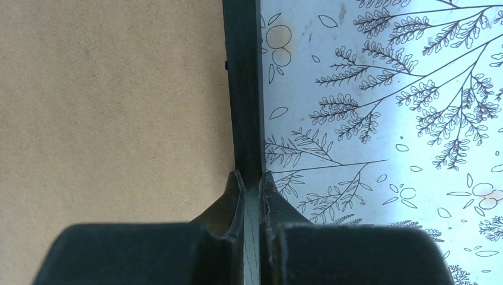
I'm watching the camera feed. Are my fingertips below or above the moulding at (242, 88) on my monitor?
Below.
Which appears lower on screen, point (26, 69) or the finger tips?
The finger tips.
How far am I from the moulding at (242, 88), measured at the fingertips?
5.1 centimeters.
